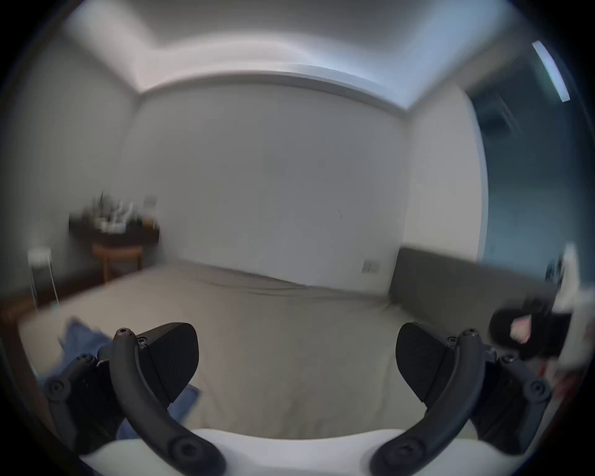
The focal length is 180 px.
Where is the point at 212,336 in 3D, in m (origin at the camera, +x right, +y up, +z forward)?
(-0.331, -0.381, 0.567)

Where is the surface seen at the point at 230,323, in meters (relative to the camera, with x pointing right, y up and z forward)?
(-0.297, -0.378, 0.688)

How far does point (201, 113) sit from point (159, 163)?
0.625m

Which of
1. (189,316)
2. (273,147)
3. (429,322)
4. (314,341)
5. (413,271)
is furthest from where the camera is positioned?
(273,147)

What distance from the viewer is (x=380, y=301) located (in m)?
1.475

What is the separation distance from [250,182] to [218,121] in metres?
0.687

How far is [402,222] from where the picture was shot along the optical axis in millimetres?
1510

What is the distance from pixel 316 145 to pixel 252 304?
1306 mm

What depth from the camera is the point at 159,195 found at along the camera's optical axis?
4.223 feet

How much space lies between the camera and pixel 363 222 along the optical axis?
147.4 cm

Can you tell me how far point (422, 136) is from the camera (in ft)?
4.508

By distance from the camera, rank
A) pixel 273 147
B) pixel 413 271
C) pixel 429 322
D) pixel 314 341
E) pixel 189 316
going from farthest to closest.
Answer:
pixel 273 147, pixel 413 271, pixel 429 322, pixel 314 341, pixel 189 316

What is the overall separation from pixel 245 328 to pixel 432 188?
1705 millimetres

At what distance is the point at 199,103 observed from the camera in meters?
1.191

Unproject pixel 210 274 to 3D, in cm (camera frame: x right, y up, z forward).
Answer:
(-58.9, -24.4, 108.9)

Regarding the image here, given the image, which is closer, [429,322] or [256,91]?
[429,322]

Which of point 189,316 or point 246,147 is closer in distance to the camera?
point 189,316

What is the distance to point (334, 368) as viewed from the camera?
1.934 feet

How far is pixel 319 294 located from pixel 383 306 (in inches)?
23.52

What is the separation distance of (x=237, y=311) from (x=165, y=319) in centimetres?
36.2

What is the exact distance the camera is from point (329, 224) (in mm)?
1452

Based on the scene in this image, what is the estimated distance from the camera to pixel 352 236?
1483 millimetres

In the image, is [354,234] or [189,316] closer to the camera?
[189,316]
